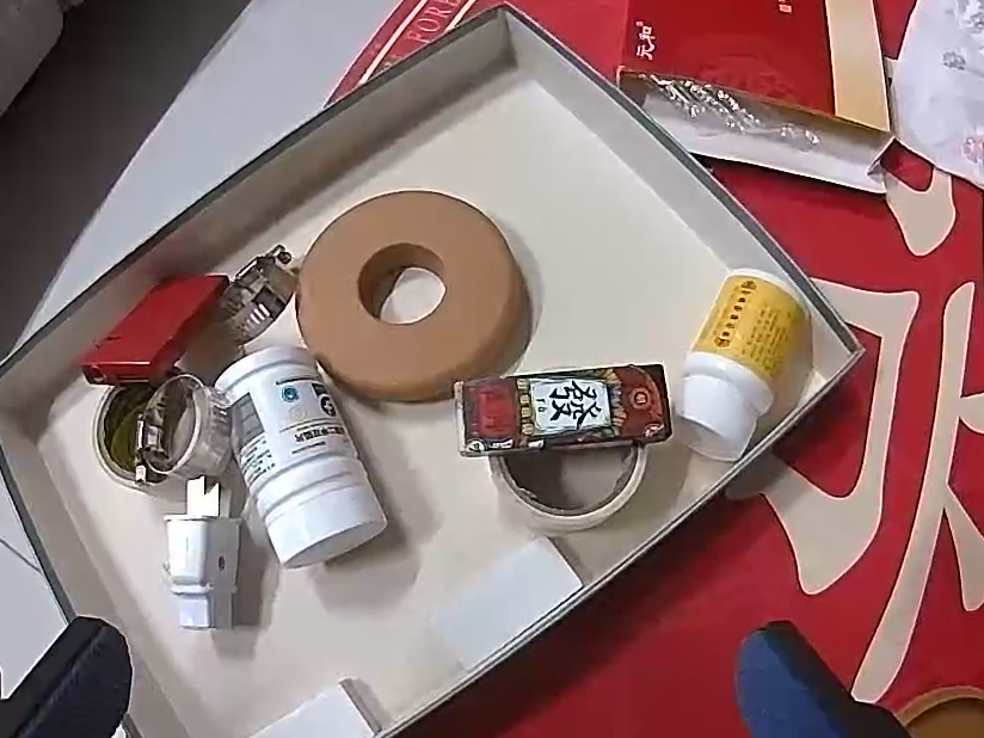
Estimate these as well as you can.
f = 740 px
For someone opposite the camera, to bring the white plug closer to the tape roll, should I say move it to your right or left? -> left
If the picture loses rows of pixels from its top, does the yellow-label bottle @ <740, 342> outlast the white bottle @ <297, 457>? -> no
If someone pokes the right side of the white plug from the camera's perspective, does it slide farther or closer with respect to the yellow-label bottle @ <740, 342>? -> farther
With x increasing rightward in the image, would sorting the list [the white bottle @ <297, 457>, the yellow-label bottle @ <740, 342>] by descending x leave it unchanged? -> no
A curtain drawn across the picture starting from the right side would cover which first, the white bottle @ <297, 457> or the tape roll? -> the tape roll
